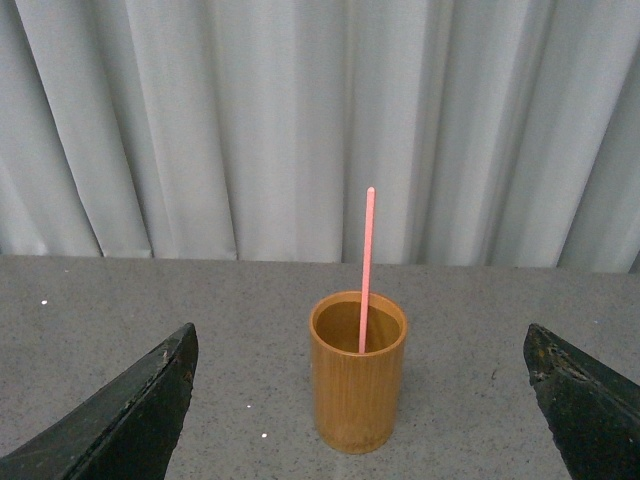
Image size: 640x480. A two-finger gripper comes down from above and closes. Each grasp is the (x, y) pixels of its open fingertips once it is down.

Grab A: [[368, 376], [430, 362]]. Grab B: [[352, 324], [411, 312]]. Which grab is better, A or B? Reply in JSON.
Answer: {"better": "B", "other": "finger_hits_object"}

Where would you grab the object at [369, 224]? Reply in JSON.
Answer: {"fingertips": [[353, 256], [376, 215]]}

